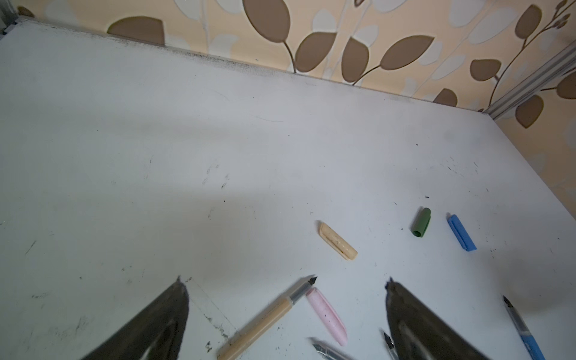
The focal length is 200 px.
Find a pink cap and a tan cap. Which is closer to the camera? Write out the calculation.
Pink cap: at (326, 315), depth ≈ 22.2 cm
Tan cap: at (338, 240), depth ≈ 26.6 cm
Compare the depths: 22.2 < 26.6
Closer: pink cap
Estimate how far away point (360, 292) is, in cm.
25.1
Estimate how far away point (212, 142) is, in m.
0.302
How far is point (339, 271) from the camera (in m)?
0.256
